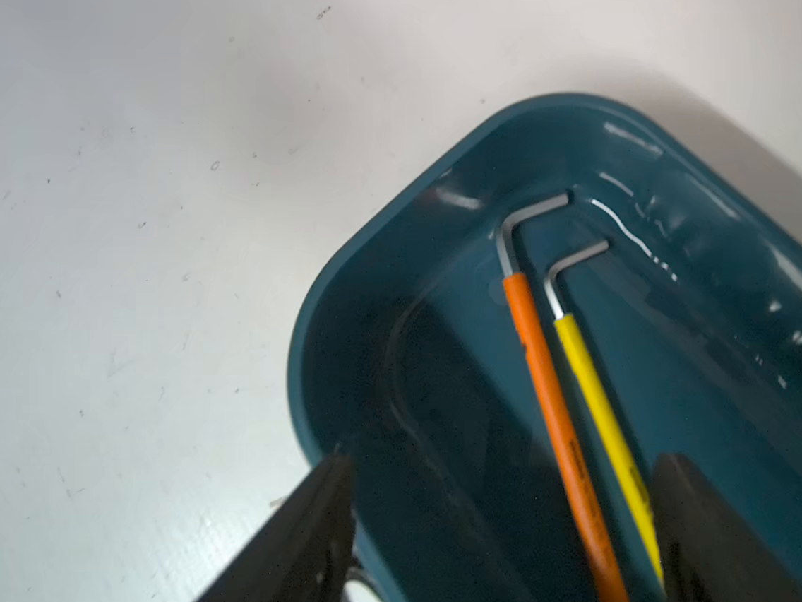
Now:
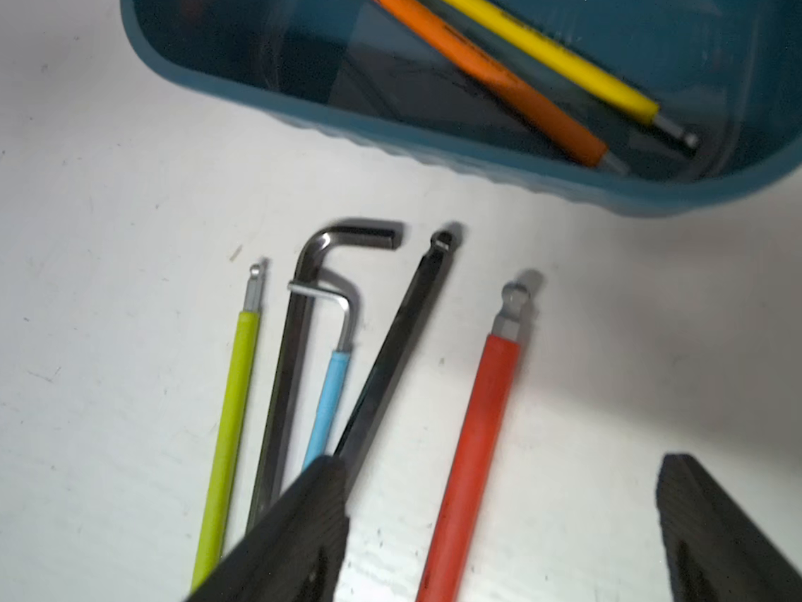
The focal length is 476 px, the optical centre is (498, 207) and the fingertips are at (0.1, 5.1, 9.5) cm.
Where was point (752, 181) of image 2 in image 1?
out of view
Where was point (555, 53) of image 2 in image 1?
[660, 550]
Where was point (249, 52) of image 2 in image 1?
[386, 317]
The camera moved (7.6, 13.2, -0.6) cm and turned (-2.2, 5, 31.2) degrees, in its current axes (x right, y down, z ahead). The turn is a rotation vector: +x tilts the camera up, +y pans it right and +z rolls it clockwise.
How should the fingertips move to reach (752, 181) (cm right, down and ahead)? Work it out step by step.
In image 1: out of view, so can't triangulate
Depth by eye ≈ 11.9 cm
Right of the camera = (x − centre x) × depth ÷ focal length = (752 − 498) × 11.9 ÷ 476 = 6.3 cm
Down from the camera = (y − centre y) × depth ÷ focal length = (181 − 207) × 11.9 ÷ 476 = -0.7 cm
From the fingertips = (right, down, depth) − fingertips = (6.3, -0.7, 11.9) − (0.1, 5.1, 9.5) = (6.2, -5.8, 2.4) cm
Would closing now pinch that exact spot? no
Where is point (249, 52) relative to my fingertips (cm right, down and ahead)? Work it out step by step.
In image 1: (386, 317)
Lens distortion: small
Without the rotation = (386, 317) rotated by (2.2, -5, -31.2) degrees = (414, 354)
Shift in y = 354 − 52 = 302 px
Pixels from centre = 354 − 207 = 147 px
Depth = (focal length × move down − pixels from centre × move ahead) ÷ shift = (476 × 13.2 − 147 × (-0.6)) ÷ 302 = (6283.2 − (-88.2)) ÷ 302 = 6371.4 ÷ 302 = 21.1 cm
Right of the camera ≈ -11.1 cm
Down from the camera ≈ -6.4 cm
From the fingertips = (right, down, depth) − fingertips = (-11.1, -6.4, 21.1) − (0.1, 5.1, 9.5) = (-11.2, -11.5, 11.6) cm
Would closing now pinch that exact spot? no
